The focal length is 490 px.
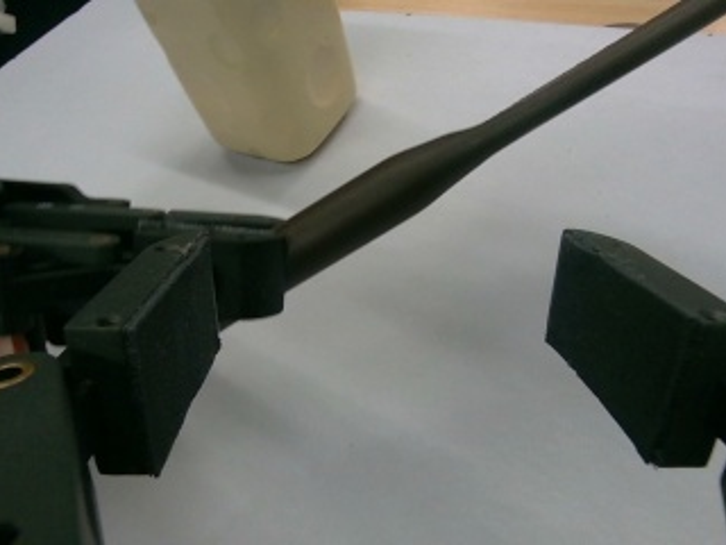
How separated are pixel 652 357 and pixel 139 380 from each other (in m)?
0.077

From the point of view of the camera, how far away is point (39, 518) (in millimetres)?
46

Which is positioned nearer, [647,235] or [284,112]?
[647,235]

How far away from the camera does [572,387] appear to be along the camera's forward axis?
194mm

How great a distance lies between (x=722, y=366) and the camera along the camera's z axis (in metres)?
0.072

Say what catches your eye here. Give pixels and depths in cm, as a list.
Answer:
- comb handle [459,160]: 14.2 cm
- cup [255,69]: 24.8 cm

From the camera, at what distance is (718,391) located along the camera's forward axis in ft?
0.242

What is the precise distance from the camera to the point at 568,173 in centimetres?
26.0

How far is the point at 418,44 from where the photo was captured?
360 mm

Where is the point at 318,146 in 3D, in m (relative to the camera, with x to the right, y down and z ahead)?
(-0.029, -0.080, 0.314)

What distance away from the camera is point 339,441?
0.200m

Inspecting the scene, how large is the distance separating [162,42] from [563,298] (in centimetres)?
25.3

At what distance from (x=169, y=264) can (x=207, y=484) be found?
0.491 feet

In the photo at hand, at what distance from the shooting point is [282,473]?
0.647ft

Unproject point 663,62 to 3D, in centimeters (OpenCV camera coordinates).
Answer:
(17.7, -12.4, 29.4)

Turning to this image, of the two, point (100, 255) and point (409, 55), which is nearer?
point (100, 255)

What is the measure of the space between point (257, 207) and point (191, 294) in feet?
0.700

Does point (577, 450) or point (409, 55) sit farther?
point (409, 55)
